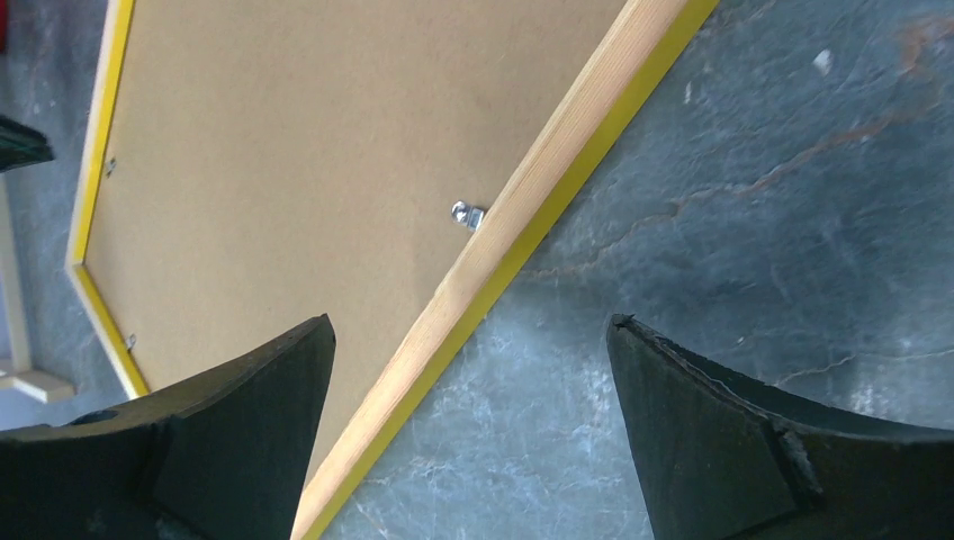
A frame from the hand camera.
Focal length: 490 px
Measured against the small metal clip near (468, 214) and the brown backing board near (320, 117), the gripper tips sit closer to the small metal clip.
